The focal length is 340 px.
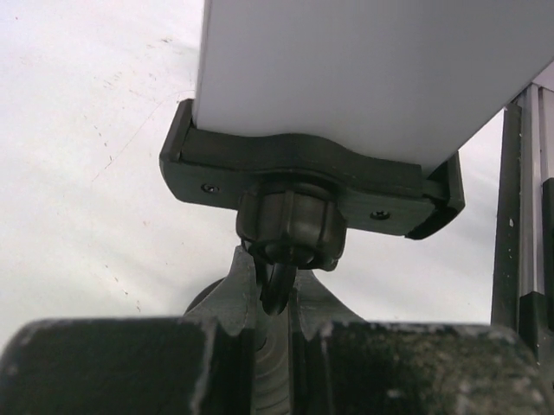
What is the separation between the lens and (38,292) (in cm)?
26.0

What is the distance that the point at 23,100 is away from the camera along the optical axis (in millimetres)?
356

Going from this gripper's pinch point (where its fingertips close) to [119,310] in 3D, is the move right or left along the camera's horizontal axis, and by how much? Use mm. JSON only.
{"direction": "left", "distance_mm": 124}

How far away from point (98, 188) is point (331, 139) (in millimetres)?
293

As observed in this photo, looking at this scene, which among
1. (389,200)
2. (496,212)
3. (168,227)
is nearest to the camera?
(389,200)

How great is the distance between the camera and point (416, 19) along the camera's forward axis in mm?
64

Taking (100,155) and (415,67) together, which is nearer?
(415,67)

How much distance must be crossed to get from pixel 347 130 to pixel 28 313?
0.28m

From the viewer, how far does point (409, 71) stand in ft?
0.24

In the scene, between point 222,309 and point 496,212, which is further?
point 496,212

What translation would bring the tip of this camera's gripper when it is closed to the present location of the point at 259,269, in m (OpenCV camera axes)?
(-0.005, 0.002, -0.037)

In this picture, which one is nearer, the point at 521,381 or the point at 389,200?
the point at 521,381

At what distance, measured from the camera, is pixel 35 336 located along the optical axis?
34mm

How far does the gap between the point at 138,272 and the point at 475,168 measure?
0.40 meters

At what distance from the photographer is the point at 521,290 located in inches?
12.96

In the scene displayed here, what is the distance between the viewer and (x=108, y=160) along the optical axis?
33.5cm

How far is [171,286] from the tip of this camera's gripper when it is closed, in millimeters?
164

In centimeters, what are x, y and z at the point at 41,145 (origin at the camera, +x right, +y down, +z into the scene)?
(-23.5, -6.4, 33.1)

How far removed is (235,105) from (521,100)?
600mm

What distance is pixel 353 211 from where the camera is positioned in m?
0.10

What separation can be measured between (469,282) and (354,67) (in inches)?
12.65

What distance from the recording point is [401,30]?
0.218 ft

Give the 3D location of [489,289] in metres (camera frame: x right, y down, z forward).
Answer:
(0.204, 0.077, 0.327)

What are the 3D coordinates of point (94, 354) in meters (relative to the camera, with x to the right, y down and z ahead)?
(-0.018, 0.014, 0.032)

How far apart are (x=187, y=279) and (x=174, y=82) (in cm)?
25.3

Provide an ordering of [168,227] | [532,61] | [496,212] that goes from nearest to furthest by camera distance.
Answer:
[532,61] → [168,227] → [496,212]

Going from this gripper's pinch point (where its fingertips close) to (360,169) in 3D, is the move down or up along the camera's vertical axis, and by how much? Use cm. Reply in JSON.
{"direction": "up", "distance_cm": 2.9}
